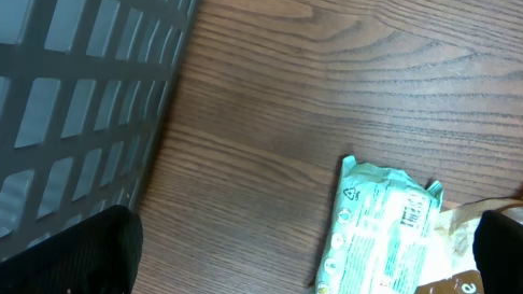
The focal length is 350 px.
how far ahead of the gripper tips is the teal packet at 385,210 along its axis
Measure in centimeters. about 12.6 centimeters
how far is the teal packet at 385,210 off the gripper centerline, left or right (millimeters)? right by 62 millimeters
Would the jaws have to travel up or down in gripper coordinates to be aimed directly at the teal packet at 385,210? down
